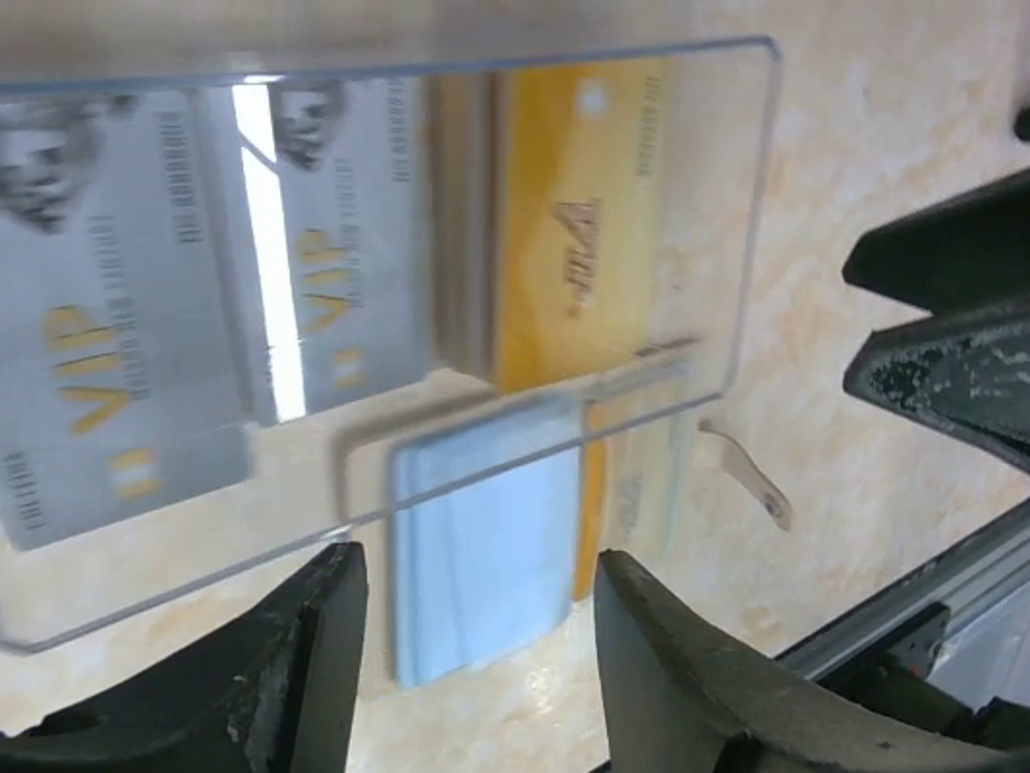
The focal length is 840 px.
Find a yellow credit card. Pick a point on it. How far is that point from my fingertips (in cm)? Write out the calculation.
Where the fingertips would meet: pixel (473, 572), depth ≈ 14.9 cm
Yellow credit card: pixel (582, 111), depth ≈ 20.8 cm
Ahead = object depth − fingertip depth = 20.8 − 14.9 = 5.9 cm
Right of the fingertips ≈ 2.7 cm
Down from the fingertips ≈ -10.7 cm
Distance = √(ahead² + right² + down²) = √(5.9² + 2.7² + (-10.7)²) = 12.5 cm
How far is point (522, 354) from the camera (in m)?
0.230
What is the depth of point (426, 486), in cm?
26.5
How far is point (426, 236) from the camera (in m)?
0.228
